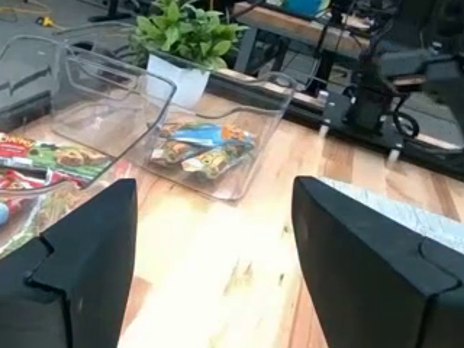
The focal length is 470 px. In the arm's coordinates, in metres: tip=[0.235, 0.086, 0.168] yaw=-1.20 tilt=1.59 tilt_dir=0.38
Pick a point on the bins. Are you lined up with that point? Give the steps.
Bins: pixel (187, 137)
Spot straight below the gripper: below the picture
Offset right in the picture ≈ 0.033 m
Offset up in the picture ≈ 0.406 m
Picture right, in the arm's axes = (cos(yaw), sin(yaw)) = (cos(-1.20), sin(-1.20)) = (0.362, -0.932)
Picture up, in the arm's axes = (-sin(yaw), cos(yaw)) = (0.932, 0.362)
Move = offset right · picture right + offset up · picture up = 0.033 · (0.362, -0.932) + 0.406 · (0.932, 0.362) = (0.390, 0.116) m
Target = tip + move = (0.235, 0.086) + (0.390, 0.116) = (0.625, 0.202) m
Distance to move = √(0.390² + 0.116²) = 0.407 m
Lined up (within 0.02 m)? 0.407 ≥ 0.02, so no
